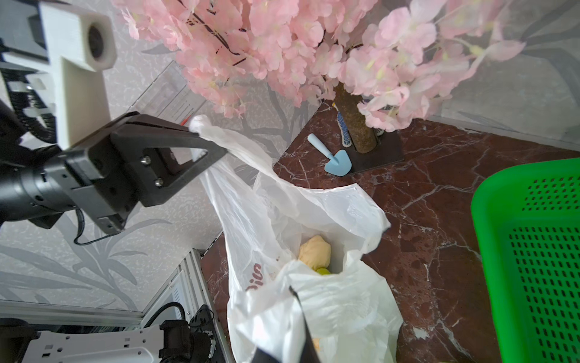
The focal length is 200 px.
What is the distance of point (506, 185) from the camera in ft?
0.930

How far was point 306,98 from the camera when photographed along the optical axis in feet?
1.186

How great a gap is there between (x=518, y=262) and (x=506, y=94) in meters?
0.271

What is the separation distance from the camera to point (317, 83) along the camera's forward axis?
13.25 inches

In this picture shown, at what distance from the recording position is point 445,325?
12.50 inches

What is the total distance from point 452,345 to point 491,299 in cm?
11.9

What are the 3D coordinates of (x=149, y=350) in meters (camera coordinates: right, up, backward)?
(-0.259, -0.303, -0.394)

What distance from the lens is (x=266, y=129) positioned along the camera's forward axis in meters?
0.731

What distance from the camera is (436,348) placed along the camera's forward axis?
1.023 feet

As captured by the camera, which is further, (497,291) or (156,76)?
(156,76)

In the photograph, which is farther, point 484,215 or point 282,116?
point 282,116

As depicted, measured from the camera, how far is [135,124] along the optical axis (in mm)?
171

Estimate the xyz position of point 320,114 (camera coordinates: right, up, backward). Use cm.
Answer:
(13.2, 22.3, -71.4)

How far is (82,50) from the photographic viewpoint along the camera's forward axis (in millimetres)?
130

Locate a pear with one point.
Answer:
[313,251]

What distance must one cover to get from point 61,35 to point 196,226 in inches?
26.55

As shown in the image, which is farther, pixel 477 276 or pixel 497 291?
pixel 477 276

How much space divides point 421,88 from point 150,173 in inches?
9.58
